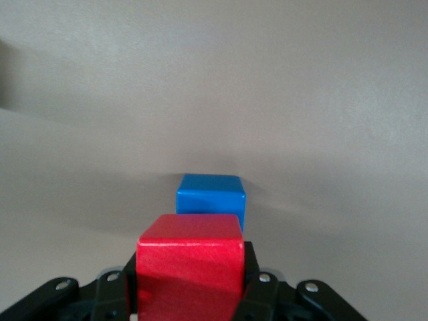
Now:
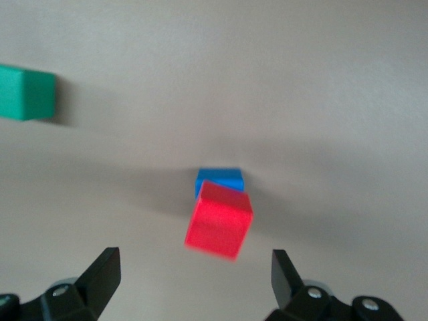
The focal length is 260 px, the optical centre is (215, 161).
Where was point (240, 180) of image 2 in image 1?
[238, 191]
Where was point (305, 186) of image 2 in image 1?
[322, 203]
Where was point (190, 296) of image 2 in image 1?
out of view
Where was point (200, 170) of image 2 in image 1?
[185, 176]
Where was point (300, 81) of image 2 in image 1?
[321, 65]
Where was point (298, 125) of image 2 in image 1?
[316, 123]
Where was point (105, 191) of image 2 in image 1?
[57, 199]
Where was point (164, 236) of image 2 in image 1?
hidden
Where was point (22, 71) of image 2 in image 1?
out of view
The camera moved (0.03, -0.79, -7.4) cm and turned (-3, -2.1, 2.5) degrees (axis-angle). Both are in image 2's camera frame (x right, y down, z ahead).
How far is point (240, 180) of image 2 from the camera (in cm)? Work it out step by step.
Match in image 1: (238, 191)
Lens distortion: small
Without the rotation = (238, 191) rotated by (3, 2.1, -2.5) degrees = (249, 176)
Shift in x = 249 − 240 = 9 px, too small to triangulate
Estimated depth ≈ 26.8 cm
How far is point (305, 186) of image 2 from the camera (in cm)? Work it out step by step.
Match in image 1: (322, 203)
Lens distortion: small
Without the rotation = (322, 203) rotated by (3, 2.1, -2.5) degrees = (334, 185)
Shift in x = 334 − 305 = 29 px
Pixels from centre = 334 − 215 = 119 px
Depth = (focal length × move right − pixels from centre × move ahead) ÷ shift = (260 × 0.03 − 119 × (-7.4)) ÷ 29 = (7.8 − (-880.6)) ÷ 29 = 888.4 ÷ 29 = 30.6 cm
